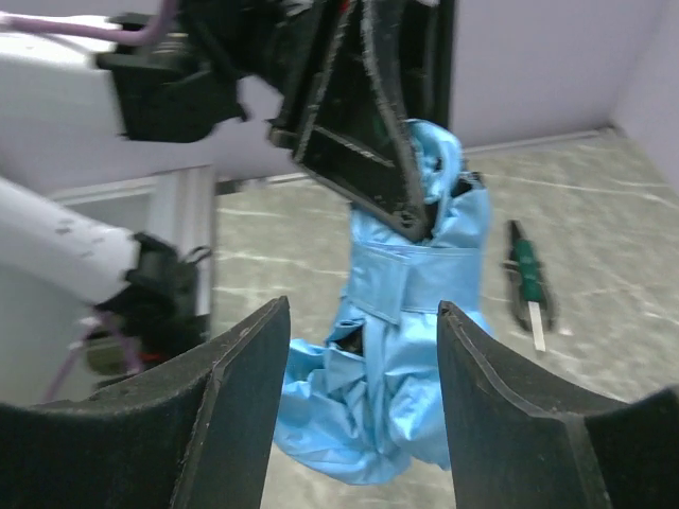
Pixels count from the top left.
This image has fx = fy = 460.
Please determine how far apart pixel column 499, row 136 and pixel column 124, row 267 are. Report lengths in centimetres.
63.7 cm.
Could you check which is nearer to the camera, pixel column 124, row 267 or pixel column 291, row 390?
Pixel column 291, row 390.
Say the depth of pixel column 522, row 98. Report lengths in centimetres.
74.0 cm.
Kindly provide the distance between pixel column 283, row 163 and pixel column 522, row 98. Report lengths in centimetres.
41.3 cm.
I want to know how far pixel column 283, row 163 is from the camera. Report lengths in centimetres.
77.7 cm.
